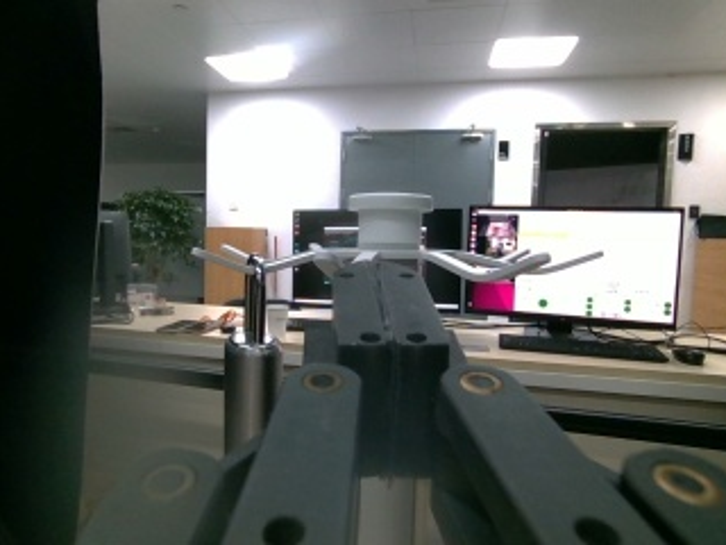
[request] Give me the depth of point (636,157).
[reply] 14.9 ft
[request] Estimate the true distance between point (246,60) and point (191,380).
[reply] 12.9 ft
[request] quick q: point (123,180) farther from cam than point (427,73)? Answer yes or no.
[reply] yes
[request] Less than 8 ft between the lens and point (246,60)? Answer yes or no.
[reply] no
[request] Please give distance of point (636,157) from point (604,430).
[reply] 14.1 ft
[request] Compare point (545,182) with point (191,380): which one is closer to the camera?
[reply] point (191,380)
